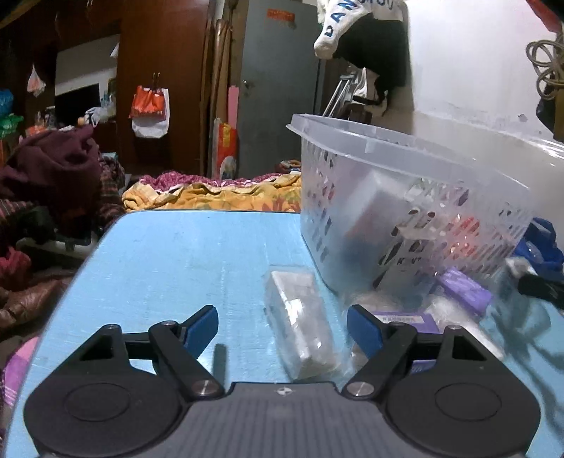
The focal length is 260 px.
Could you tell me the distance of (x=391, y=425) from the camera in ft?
0.151

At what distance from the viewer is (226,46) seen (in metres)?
1.937

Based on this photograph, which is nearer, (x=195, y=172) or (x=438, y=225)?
(x=438, y=225)

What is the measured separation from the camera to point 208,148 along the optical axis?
89.42 inches

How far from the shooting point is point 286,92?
2.274m

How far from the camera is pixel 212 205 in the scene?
0.879 m

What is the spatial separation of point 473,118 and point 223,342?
1060mm

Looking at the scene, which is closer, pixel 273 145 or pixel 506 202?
pixel 506 202

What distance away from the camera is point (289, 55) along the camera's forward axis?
204.9 cm

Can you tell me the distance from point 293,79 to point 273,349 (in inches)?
106.24

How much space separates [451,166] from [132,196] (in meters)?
1.135

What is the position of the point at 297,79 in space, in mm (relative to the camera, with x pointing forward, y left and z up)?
(2215, -146, 1698)

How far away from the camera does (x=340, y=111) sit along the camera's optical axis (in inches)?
62.91

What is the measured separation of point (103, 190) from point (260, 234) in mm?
714

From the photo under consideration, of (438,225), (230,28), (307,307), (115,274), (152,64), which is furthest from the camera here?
(230,28)

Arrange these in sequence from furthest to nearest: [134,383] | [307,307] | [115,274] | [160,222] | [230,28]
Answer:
[230,28] → [160,222] → [115,274] → [307,307] → [134,383]

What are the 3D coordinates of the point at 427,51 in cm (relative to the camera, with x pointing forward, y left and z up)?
(81.2, -67.3, 92.5)

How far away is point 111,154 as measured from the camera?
184.9cm

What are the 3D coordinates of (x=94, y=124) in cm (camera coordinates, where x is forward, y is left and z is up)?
(173.1, 170.4, 114.3)

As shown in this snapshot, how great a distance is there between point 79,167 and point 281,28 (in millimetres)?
2369

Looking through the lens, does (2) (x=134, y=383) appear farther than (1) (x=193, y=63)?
No

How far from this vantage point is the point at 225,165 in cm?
237.3

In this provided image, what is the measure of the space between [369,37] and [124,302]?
1342 millimetres
